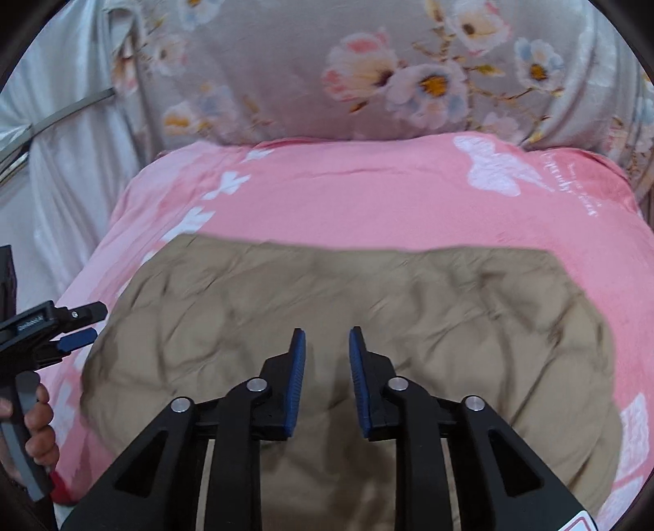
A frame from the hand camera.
pink blanket in view ... True
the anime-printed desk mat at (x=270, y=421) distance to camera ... Not in the image
